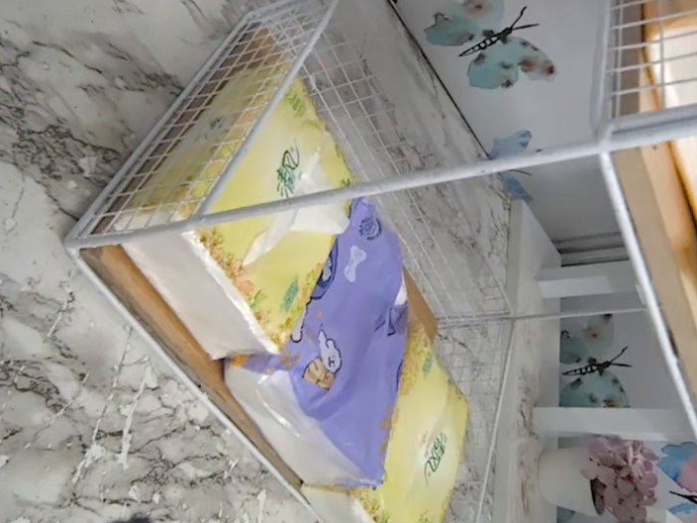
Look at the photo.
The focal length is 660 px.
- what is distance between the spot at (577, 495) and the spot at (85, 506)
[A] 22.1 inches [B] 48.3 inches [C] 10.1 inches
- [A]
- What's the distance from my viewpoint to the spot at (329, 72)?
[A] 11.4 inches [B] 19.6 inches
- [B]
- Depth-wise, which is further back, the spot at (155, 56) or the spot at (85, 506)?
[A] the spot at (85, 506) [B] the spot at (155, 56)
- [B]
